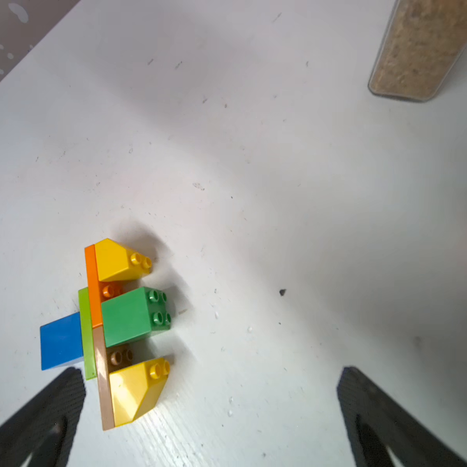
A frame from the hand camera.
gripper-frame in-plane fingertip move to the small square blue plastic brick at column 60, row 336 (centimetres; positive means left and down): (+12, +7)
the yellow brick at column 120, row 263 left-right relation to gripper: left
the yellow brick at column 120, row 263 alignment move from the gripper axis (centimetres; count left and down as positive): (+7, +3)
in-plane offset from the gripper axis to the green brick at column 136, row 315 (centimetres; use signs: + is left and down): (+5, +5)
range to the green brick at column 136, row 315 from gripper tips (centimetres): 11
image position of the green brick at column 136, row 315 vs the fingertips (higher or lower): higher
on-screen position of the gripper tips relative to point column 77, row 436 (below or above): above
